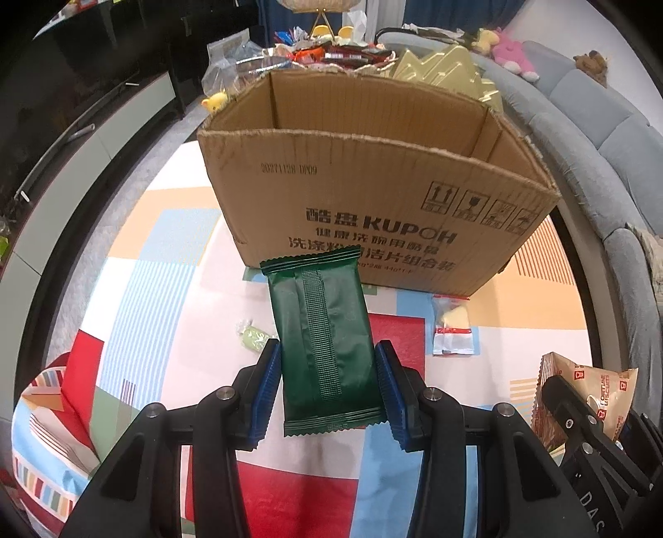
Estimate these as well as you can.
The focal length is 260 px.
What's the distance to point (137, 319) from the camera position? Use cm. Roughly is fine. I'd say 23 cm.
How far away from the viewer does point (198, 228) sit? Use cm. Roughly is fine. Point (198, 228) sits about 28 cm away.
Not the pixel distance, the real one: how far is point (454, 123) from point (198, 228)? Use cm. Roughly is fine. I get 32 cm.
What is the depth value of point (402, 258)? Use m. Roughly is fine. I'd estimate 0.19 m.
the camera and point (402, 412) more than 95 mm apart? No
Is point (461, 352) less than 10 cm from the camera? No
